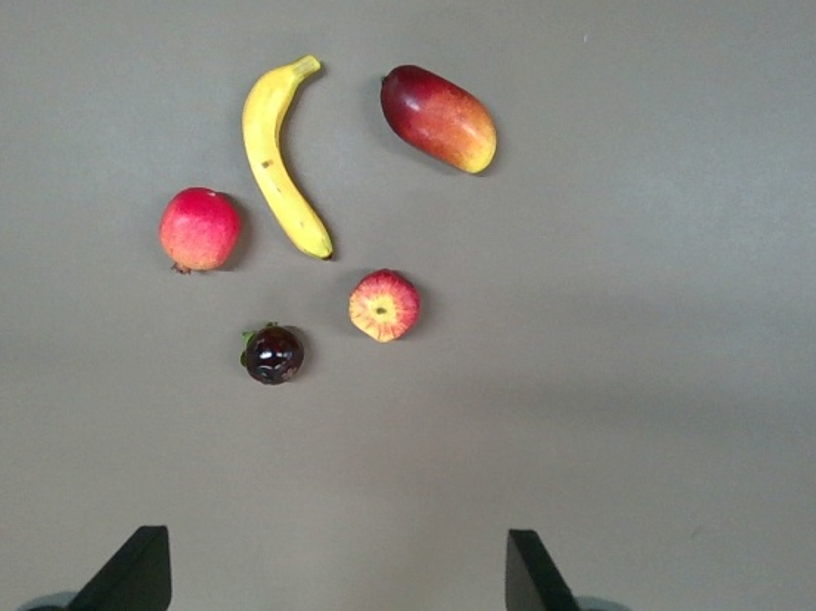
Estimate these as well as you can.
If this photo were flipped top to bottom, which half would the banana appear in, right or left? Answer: Left.
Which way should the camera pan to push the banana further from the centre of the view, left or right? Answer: Right.
